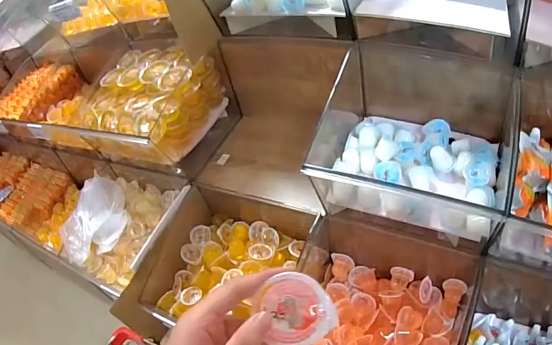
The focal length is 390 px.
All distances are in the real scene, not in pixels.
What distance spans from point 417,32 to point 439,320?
1.943ft

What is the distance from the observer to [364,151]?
0.683 m

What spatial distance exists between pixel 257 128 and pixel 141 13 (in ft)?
1.321

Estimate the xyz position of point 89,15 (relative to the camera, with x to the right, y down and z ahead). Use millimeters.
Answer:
(-523, -465, 954)

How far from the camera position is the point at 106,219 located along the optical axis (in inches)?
33.80

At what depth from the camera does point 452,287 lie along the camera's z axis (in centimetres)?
67.4

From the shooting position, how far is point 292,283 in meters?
0.229

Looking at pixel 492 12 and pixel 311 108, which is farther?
pixel 311 108

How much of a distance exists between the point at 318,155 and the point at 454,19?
0.344 metres

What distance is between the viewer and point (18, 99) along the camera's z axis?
106.9 centimetres

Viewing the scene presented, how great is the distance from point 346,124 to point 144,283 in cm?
51.4

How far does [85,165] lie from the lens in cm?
115.4

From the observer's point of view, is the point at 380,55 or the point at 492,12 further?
the point at 380,55

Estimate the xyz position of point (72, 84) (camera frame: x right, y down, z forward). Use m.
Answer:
(-0.652, -0.303, 1.115)

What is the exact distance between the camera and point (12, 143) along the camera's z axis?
1421 mm

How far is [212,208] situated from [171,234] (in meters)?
0.139

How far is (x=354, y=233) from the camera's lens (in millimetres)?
828

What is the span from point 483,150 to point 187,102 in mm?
603

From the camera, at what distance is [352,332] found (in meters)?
0.664

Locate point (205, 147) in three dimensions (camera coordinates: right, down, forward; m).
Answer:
(-0.170, -0.064, 0.938)
